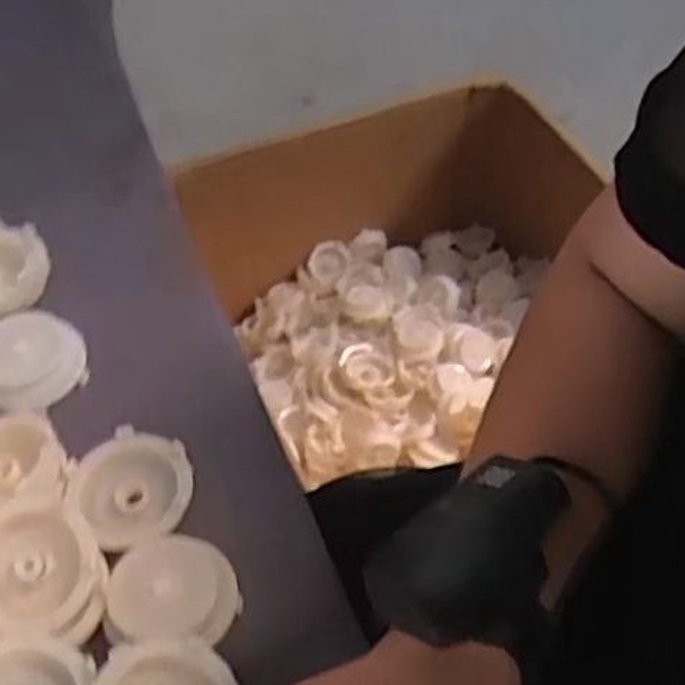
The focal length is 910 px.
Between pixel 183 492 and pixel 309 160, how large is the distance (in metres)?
0.704

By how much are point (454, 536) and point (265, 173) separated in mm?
796

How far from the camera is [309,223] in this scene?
3.738 feet

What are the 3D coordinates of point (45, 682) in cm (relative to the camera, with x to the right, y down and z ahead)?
(-11.0, 12.6, 33.6)

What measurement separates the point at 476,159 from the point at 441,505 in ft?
3.215

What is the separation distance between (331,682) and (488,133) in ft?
3.203

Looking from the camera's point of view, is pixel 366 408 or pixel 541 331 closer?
pixel 541 331

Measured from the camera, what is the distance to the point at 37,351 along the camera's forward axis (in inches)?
17.39

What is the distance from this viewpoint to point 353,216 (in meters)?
1.165

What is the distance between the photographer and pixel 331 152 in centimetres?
104.8

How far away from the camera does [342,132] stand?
1036 mm

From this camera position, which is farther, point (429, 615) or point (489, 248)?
point (489, 248)

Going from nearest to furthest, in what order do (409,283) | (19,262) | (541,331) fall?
(541,331) < (19,262) < (409,283)

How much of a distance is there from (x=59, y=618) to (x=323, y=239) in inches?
33.81

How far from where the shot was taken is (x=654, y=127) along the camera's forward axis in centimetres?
35.2

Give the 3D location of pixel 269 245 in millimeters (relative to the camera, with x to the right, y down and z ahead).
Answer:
(-89, -119, 1134)

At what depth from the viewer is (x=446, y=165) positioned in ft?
3.880

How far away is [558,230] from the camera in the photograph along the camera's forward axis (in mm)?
1398

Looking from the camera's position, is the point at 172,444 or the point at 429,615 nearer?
the point at 429,615

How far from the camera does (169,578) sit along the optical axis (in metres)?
0.363

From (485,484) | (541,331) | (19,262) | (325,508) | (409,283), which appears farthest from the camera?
(409,283)

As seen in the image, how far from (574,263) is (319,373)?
0.630 m

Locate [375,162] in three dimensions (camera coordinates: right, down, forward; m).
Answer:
(0.040, -0.214, 1.104)
